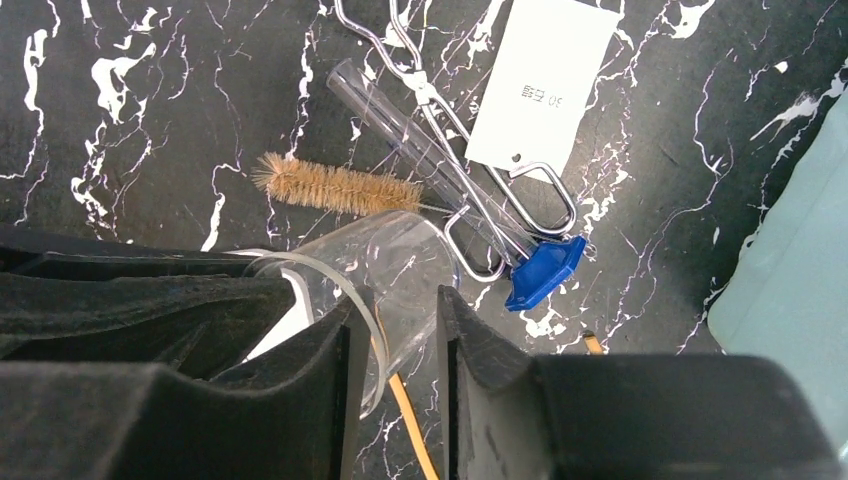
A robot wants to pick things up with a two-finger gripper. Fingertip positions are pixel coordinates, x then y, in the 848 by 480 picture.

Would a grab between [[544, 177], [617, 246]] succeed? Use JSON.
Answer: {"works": false, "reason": "misses"}

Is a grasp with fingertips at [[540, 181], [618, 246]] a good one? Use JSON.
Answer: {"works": false, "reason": "misses"}

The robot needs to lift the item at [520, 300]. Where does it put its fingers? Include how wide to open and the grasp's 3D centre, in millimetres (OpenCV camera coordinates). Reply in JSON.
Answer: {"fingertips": [[508, 216], [567, 305]], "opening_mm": 63, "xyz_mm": [65, 10, 248]}

